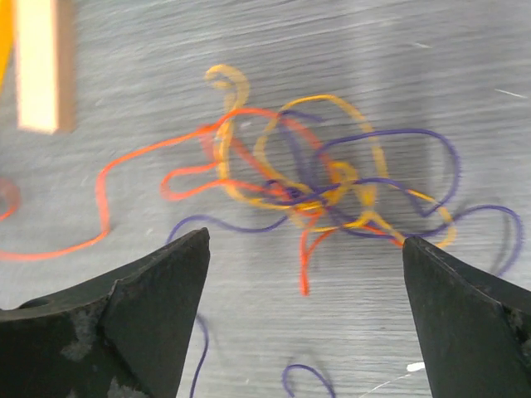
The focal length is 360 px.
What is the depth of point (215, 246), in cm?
21.2
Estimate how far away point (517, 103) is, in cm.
16.4
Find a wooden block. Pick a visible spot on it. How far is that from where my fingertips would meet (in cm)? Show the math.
Where the fingertips would meet: pixel (303, 240), depth ≈ 14.9 cm
Wooden block: pixel (46, 41), depth ≈ 19.7 cm
Forward = object depth − fingertip depth = 19.7 − 14.9 = 4.8 cm
Right of the fingertips ≈ -14.4 cm
Down from the fingertips ≈ -10.5 cm
Straight-line distance = √(forward² + right² + down²) = √(4.8² + (-14.4)² + (-10.5)²) = 18.5 cm
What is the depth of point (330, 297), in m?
0.202
